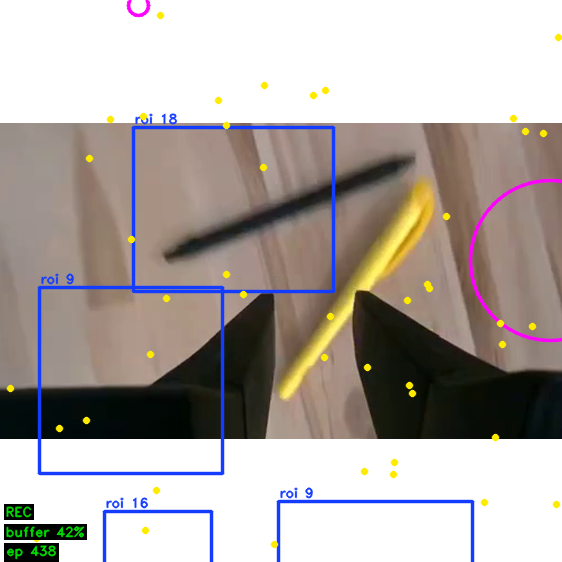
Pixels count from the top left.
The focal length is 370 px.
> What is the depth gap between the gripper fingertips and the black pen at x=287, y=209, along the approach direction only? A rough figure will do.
around 0.09 m
